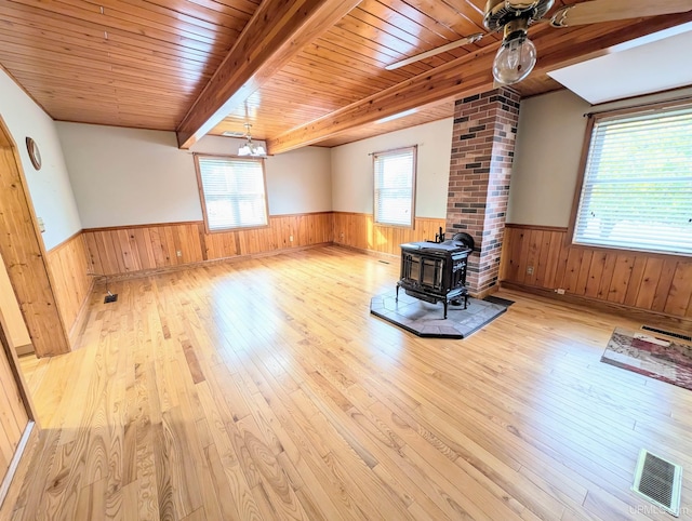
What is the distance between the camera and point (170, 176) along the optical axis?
493cm

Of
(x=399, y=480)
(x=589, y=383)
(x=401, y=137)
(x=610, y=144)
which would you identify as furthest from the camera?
(x=401, y=137)

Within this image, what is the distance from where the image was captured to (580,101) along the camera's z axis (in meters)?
3.04

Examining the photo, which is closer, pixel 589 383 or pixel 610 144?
pixel 589 383

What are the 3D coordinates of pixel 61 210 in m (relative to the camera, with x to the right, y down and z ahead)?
(-3.50, -0.62, 3.32)

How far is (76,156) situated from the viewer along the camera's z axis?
414 centimetres

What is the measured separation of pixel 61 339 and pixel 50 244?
3.29ft

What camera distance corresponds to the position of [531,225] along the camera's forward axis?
361 cm

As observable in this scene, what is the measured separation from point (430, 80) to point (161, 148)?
460 centimetres

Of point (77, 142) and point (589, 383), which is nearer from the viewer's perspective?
point (589, 383)

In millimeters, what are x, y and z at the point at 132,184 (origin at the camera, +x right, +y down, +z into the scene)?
(-3632, -1296, 4602)

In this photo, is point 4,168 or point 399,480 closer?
point 399,480

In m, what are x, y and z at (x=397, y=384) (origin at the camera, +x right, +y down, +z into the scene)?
(0.39, 0.94, 2.05)

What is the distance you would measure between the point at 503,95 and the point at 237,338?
3.91 m

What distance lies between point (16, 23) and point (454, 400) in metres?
3.83

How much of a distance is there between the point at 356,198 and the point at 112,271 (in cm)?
485

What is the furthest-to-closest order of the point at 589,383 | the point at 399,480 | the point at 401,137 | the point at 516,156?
the point at 401,137 → the point at 516,156 → the point at 589,383 → the point at 399,480

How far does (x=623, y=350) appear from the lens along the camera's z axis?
2389 millimetres

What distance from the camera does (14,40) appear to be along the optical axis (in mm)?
1947

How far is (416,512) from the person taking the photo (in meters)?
1.22

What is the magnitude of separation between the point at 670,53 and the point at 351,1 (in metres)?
2.37

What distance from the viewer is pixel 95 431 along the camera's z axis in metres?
1.68

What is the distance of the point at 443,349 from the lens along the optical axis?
8.13 ft
